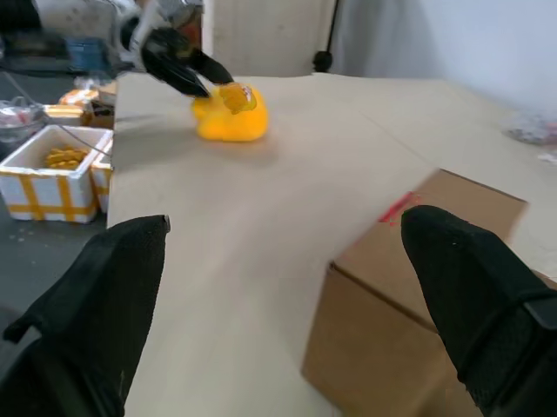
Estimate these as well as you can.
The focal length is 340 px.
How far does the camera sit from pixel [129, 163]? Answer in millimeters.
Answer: 406mm
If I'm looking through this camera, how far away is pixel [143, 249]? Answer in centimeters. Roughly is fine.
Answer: 8cm
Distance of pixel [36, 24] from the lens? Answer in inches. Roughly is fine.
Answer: 14in
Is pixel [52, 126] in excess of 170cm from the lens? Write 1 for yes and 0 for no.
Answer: 0
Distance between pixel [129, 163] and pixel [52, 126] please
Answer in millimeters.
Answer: 1009mm
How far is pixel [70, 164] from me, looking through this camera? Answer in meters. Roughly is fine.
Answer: 1.13m
